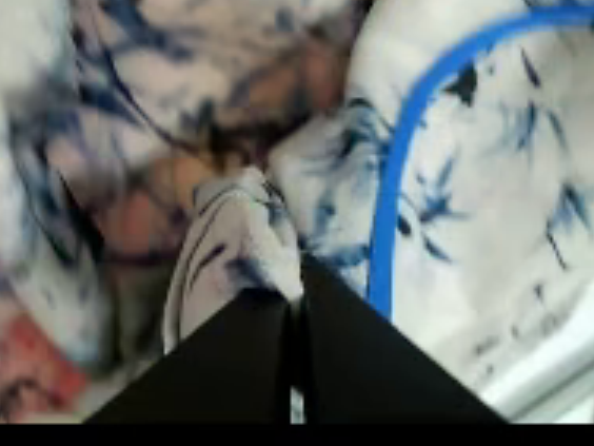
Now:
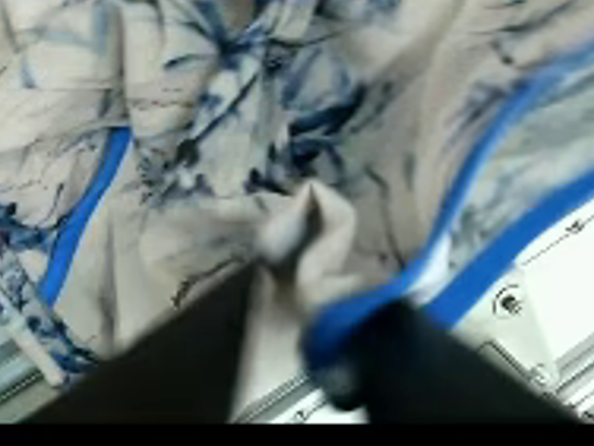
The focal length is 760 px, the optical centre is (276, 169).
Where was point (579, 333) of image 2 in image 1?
out of view
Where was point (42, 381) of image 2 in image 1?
out of view
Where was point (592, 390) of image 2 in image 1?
out of view
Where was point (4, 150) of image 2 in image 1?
[65, 419]
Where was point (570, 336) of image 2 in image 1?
out of view
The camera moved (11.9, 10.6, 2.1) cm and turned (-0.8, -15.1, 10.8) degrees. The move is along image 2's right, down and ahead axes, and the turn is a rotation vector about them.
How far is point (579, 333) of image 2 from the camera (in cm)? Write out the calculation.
In image 1: out of view, so can't triangulate
Depth by eye ~ 45.1 cm
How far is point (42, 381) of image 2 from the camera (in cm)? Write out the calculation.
In image 1: out of view, so can't triangulate
Depth by eye ~ 33.4 cm
